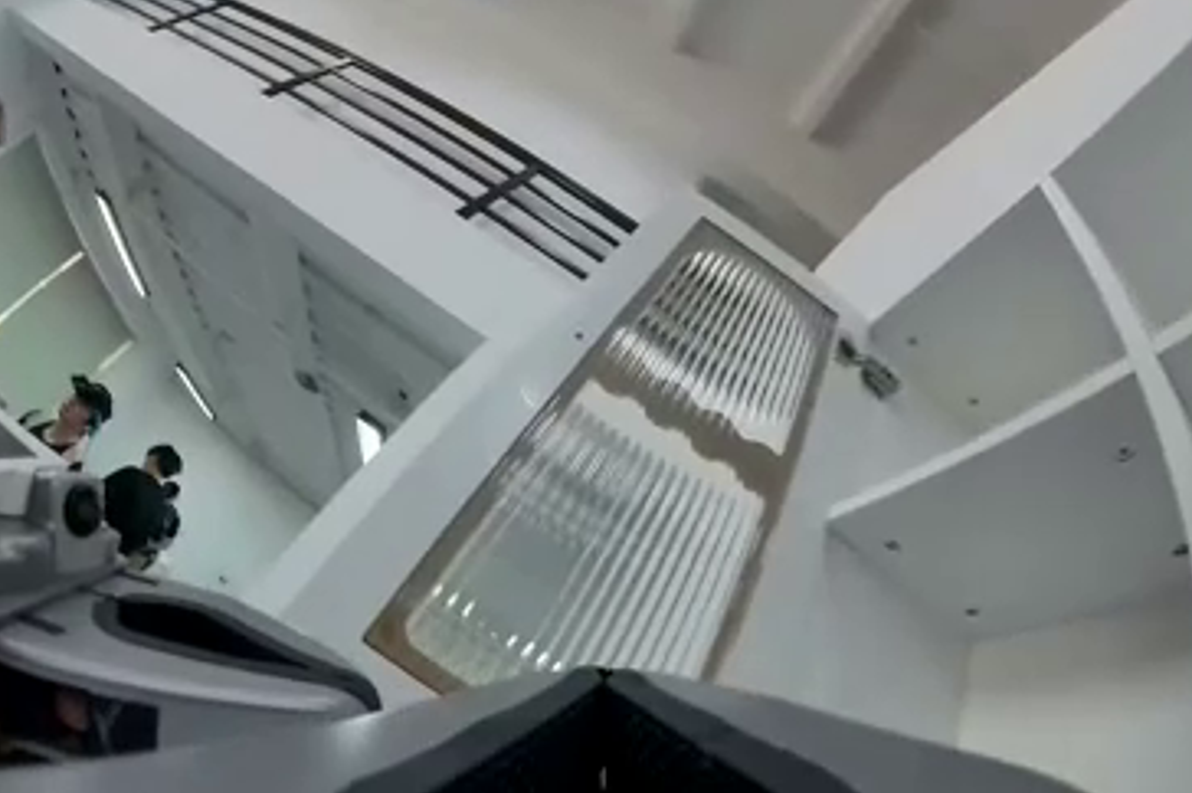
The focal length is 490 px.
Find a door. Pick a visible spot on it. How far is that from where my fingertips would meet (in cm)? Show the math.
Where the fingertips would meet: at (587, 665), depth ≈ 10.7 cm
Door: at (614, 483), depth ≈ 36.1 cm
Ahead = object depth - fingertip depth = 36.1 - 10.7 = 25.4 cm
Right of the fingertips ≈ 0.4 cm
Down from the fingertips ≈ -1.6 cm
Total distance = √(ahead² + right² + down²) = √(25.4² + 0.4² + (-1.6)²) = 25.5 cm
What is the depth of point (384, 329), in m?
2.44
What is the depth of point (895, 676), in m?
0.38
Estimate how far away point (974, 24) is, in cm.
244.0
